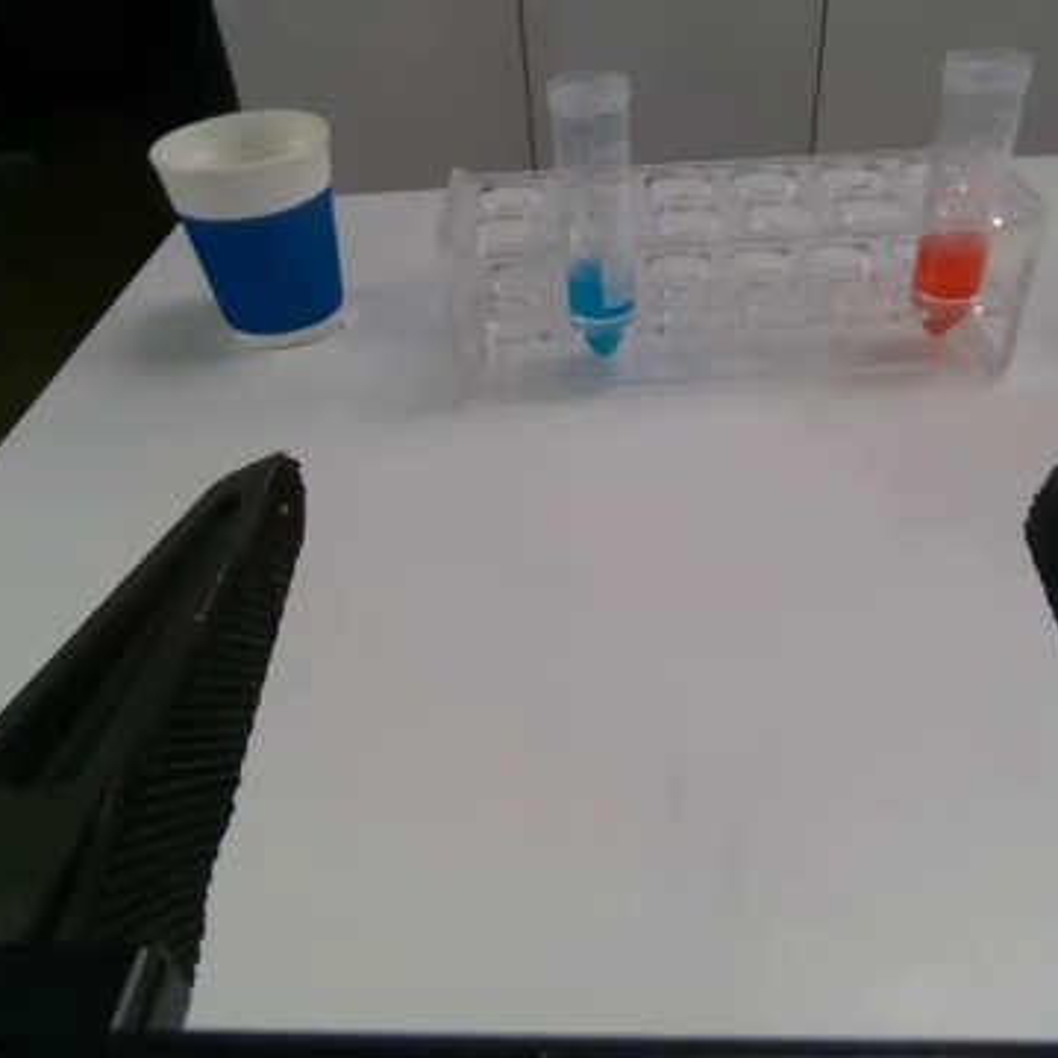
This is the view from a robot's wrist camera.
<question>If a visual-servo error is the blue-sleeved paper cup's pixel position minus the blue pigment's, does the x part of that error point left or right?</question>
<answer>left</answer>
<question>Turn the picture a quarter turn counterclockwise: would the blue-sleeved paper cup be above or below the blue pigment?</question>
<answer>below</answer>
